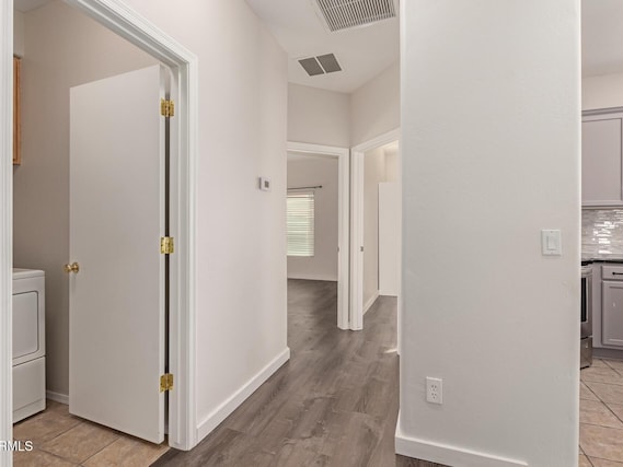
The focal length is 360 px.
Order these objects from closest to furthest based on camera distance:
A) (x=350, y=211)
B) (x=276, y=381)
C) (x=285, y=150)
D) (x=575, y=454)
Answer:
(x=575, y=454), (x=276, y=381), (x=285, y=150), (x=350, y=211)

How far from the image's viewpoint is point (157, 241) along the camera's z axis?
201 cm

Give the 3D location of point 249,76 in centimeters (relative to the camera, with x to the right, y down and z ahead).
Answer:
(-47, -118, 271)

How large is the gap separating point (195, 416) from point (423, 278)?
148cm

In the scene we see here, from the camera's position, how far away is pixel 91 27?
2.45m

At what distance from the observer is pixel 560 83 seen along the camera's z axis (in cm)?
173

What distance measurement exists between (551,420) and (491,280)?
27.4 inches

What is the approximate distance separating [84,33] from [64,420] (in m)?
2.58

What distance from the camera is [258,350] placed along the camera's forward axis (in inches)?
112

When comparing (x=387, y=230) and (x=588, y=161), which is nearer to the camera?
(x=588, y=161)

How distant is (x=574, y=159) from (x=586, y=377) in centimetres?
241

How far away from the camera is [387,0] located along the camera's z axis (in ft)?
8.60

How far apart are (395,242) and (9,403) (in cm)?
636

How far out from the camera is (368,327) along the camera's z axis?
4532 millimetres

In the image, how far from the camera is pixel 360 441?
207cm

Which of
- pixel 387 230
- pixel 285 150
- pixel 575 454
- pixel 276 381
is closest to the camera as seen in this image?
pixel 575 454

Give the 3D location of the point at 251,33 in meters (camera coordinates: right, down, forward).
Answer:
(-0.46, -1.52, 2.75)

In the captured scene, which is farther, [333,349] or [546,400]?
[333,349]

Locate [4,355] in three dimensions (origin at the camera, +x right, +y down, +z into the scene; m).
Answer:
(-0.96, 0.38, 1.12)

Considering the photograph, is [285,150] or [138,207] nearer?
[138,207]

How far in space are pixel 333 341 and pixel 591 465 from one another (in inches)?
92.9

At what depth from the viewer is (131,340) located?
6.77 ft

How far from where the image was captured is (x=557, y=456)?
172 cm
